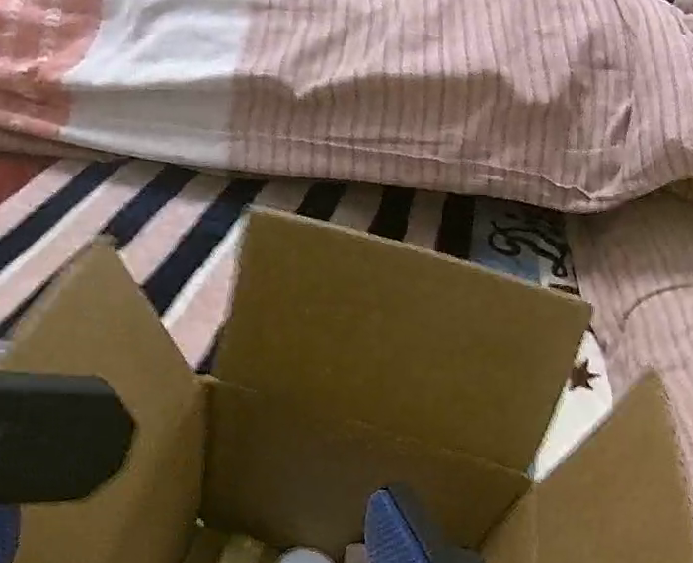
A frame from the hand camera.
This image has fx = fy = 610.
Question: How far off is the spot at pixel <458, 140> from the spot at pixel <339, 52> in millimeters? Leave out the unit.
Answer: 123

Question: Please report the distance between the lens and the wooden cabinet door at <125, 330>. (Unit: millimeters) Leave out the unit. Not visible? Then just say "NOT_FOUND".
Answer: NOT_FOUND

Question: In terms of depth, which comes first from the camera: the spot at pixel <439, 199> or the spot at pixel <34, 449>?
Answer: spot at pixel <34, 449>

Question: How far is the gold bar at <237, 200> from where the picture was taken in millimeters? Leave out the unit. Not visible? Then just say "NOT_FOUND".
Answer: NOT_FOUND

